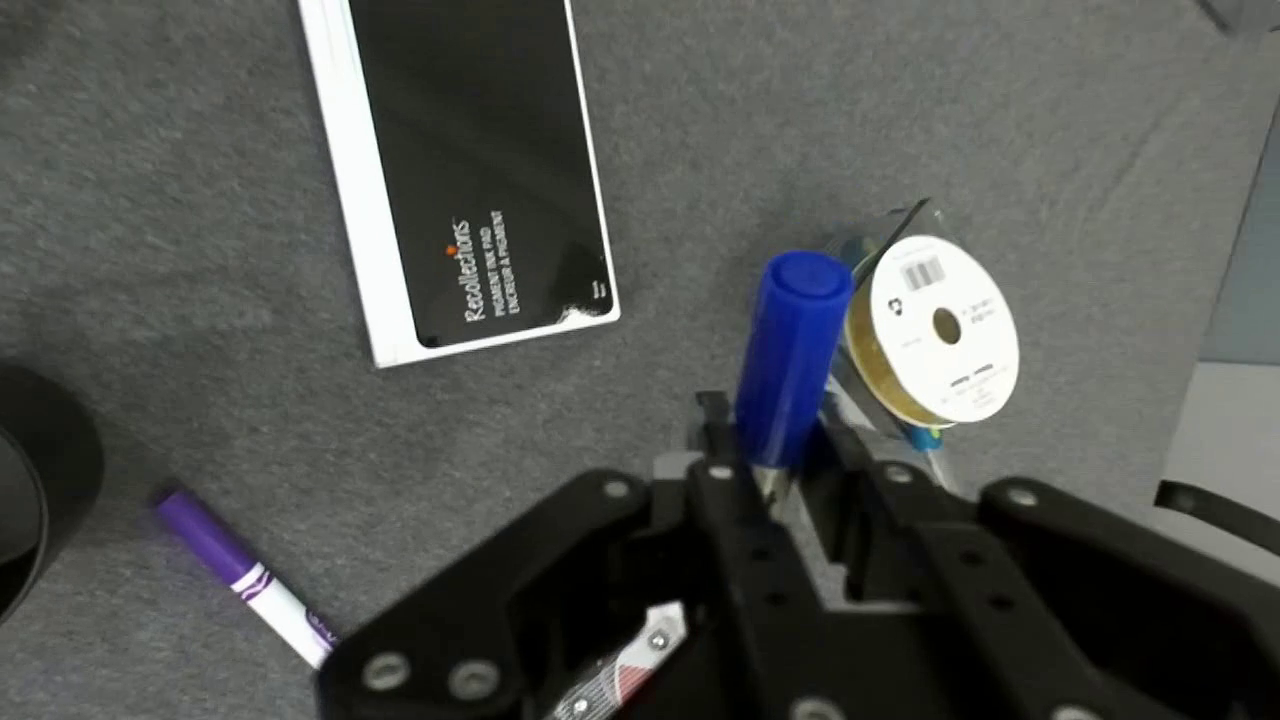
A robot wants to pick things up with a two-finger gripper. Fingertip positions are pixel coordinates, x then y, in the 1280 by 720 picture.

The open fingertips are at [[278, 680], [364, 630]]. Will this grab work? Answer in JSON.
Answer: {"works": false, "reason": "slips"}

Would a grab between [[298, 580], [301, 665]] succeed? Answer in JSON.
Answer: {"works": false, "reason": "slips"}

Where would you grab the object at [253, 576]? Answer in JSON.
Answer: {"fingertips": [[210, 601], [282, 542]]}

